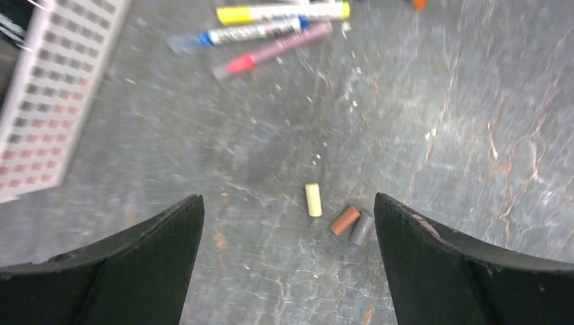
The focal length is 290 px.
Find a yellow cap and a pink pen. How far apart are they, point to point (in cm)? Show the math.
Yellow cap: pixel (232, 15), depth: about 27.4 cm
Pink pen: pixel (241, 63), depth: about 27.8 cm
Gap across the image: about 4.6 cm
Depth gap = 27.8 - 27.4 = 0.4 cm
Straight-line distance = sqrt(gap across the image^2 + depth gap^2) = sqrt(4.6^2 + 0.4^2) = 4.6 cm
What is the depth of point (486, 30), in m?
0.262
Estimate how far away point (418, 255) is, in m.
0.096
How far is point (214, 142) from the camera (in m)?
0.295
